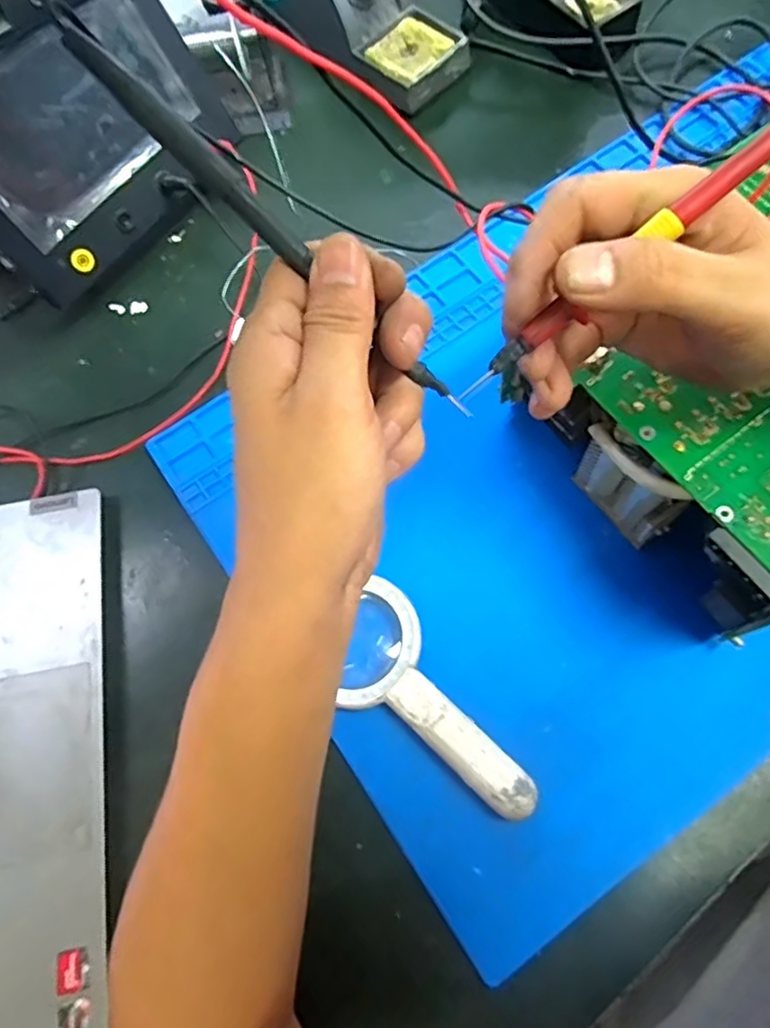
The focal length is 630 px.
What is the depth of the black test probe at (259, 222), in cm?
21.2
